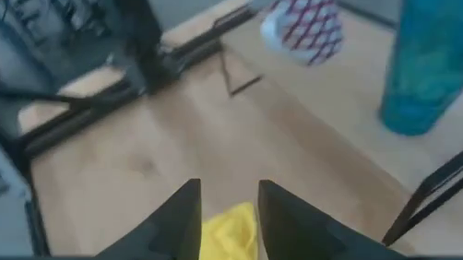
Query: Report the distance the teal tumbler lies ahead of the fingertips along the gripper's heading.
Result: 0.168m.
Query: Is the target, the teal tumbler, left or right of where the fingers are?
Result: Right.
